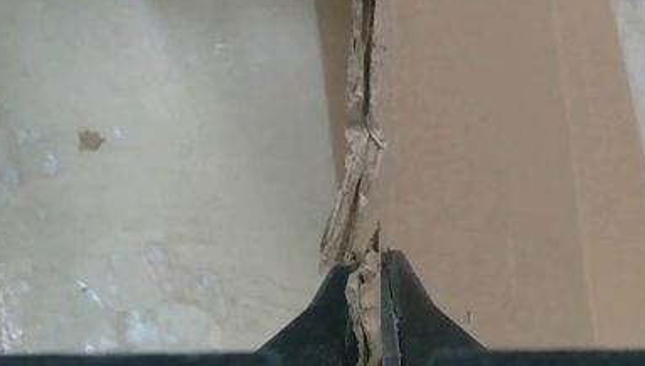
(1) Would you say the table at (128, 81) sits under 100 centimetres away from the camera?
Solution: yes
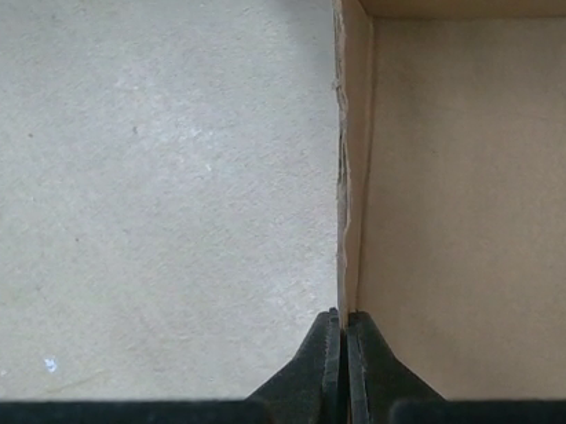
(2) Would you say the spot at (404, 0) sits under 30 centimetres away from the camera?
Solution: yes
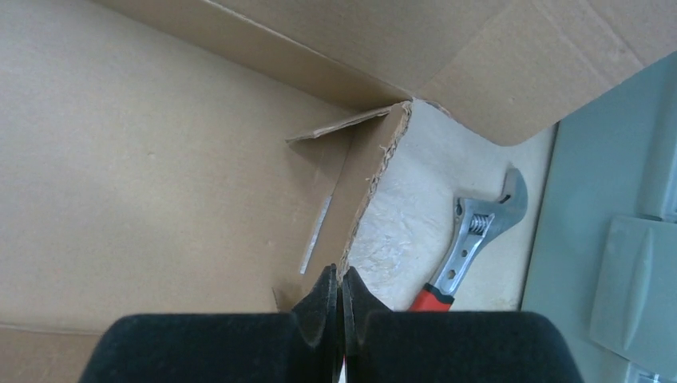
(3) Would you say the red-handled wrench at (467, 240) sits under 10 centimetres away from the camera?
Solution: no
